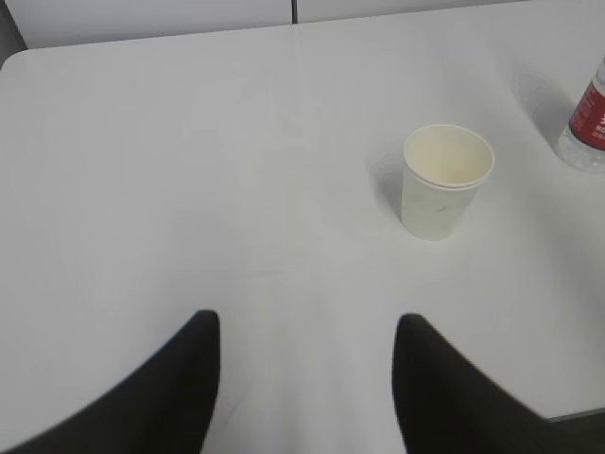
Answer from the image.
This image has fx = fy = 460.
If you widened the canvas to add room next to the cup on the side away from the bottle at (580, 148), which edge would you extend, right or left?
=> left
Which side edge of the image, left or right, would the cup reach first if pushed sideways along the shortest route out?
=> right
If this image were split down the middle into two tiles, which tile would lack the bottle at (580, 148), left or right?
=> left
